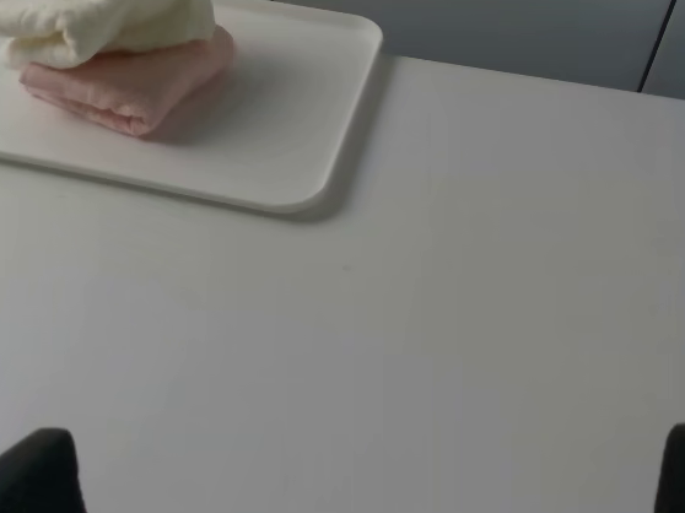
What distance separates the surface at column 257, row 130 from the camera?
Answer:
It's about 57.2 cm away.
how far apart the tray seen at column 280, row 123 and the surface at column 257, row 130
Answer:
About 2.0 cm apart.
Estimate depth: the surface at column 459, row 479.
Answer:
Approximately 39.2 cm.
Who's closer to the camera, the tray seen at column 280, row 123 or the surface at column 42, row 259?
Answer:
The surface at column 42, row 259 is in front.
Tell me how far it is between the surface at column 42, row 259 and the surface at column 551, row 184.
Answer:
About 35.8 cm.
